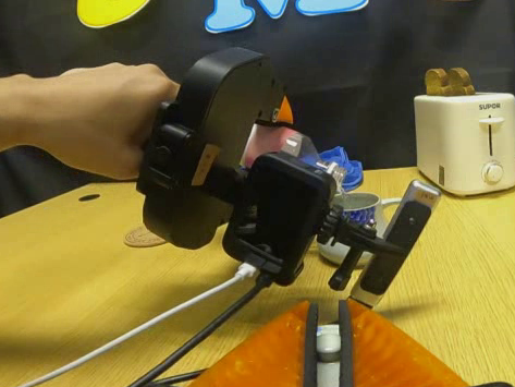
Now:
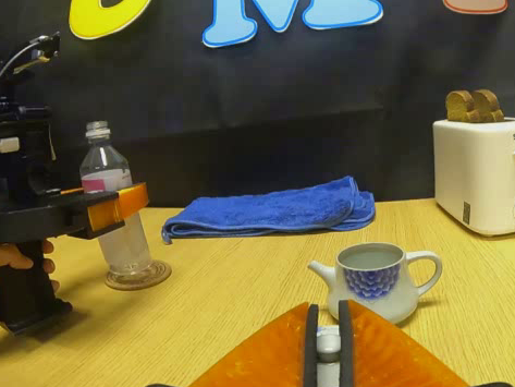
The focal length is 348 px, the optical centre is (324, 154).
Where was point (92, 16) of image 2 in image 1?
[99, 7]
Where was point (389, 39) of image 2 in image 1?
[374, 24]
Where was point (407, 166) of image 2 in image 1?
[392, 138]
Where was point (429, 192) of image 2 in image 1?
[412, 161]
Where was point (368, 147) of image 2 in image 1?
[355, 120]
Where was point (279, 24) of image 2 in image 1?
[274, 11]
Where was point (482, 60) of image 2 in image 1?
[461, 42]
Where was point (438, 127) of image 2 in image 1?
[418, 101]
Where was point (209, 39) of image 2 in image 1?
[211, 26]
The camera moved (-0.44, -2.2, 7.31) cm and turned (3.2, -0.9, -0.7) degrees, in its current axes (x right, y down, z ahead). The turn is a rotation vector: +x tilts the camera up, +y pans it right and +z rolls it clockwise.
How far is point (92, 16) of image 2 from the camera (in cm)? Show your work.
Same point in image 1: (99, 7)
Lens distortion: too large to triangulate
Estimated depth ~ 60.9 cm
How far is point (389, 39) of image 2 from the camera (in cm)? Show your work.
Same point in image 1: (374, 24)
Lens distortion: too large to triangulate
Estimated depth ~ 61.7 cm
